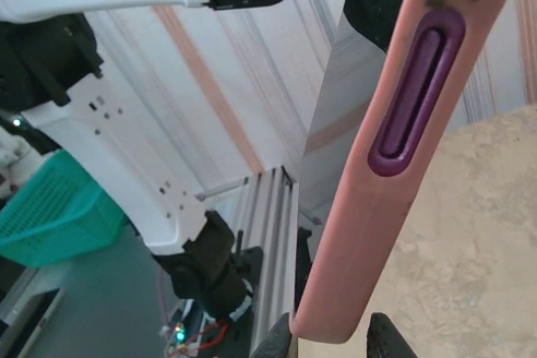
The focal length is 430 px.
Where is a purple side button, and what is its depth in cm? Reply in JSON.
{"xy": [413, 94], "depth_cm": 5.6}
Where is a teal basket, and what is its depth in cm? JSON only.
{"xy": [39, 214], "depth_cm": 95.1}
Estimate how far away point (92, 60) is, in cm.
37.2
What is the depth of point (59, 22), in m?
0.34
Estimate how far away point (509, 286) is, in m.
0.46
